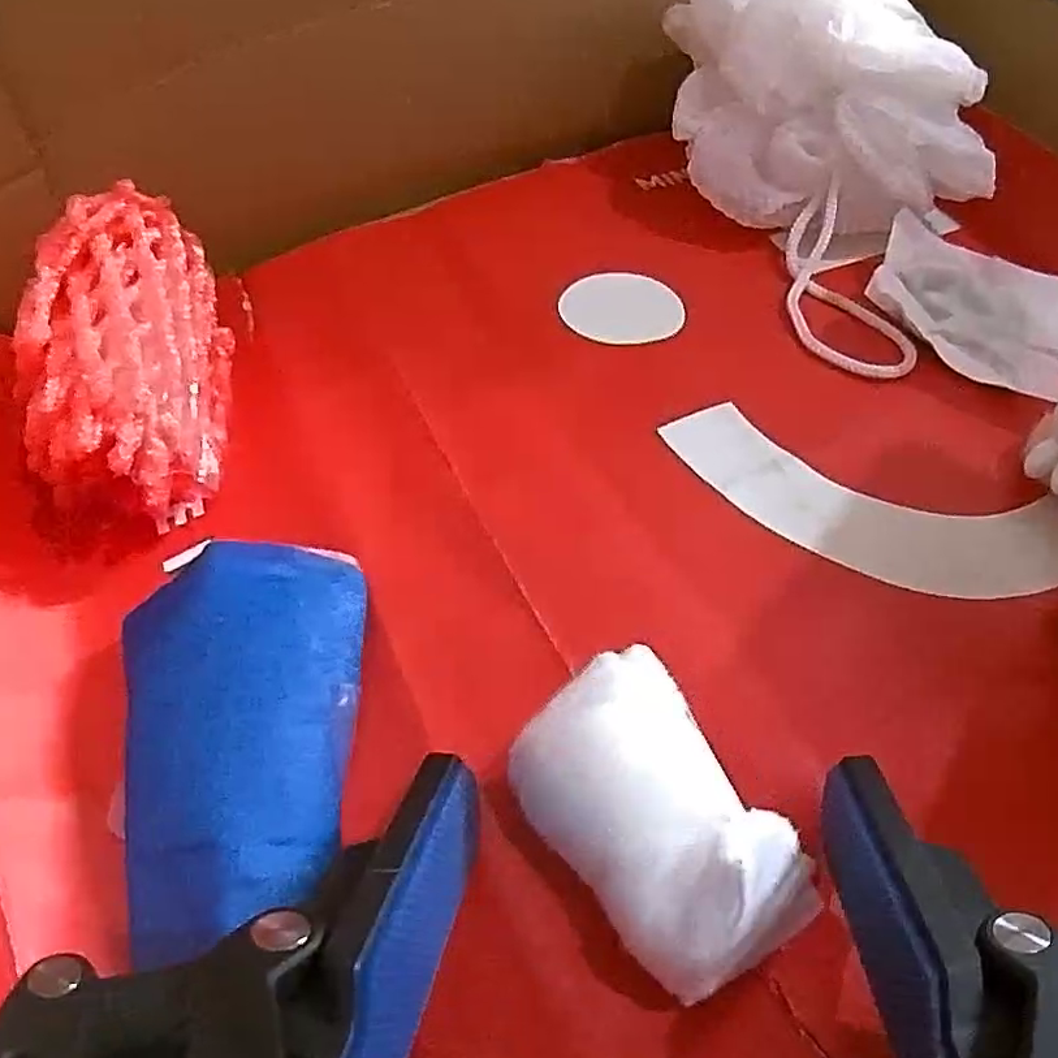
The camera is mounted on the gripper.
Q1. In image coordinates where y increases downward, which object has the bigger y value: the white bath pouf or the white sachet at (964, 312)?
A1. the white sachet

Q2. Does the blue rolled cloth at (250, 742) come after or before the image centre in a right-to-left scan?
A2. after

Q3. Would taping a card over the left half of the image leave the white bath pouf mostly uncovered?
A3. yes

